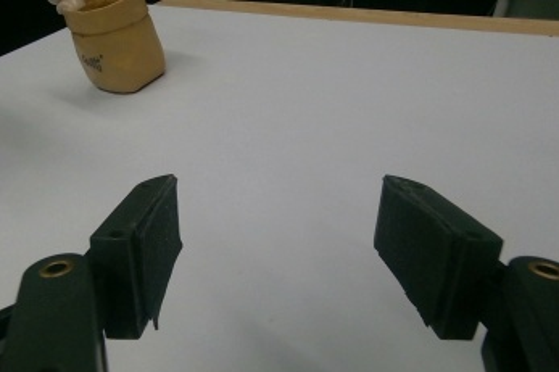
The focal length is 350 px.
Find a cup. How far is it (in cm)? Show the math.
Position in the image: (116, 44)
Endpoints: (80, 58), (155, 30)
Apparent size = sqrt((155 - 80)^2 + (58 - 30)^2) = 80 px
True size ≈ 7.5 cm
Depth = focal length * true size / apparent size = 350 * 7.5 / 80 = 32.8 cm
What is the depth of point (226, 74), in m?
0.333
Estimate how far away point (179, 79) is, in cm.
34.1
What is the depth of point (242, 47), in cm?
37.5
